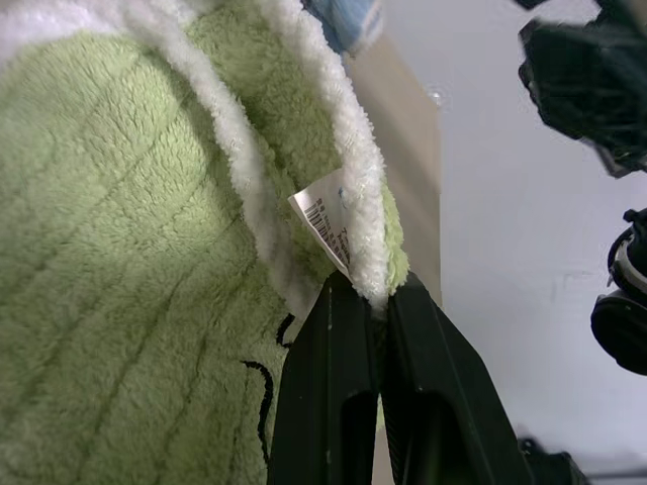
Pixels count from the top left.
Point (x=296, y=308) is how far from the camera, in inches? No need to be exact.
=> 4
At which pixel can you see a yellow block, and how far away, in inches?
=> No yellow block in this image.
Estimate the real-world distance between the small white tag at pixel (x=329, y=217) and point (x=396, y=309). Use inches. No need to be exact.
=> 1
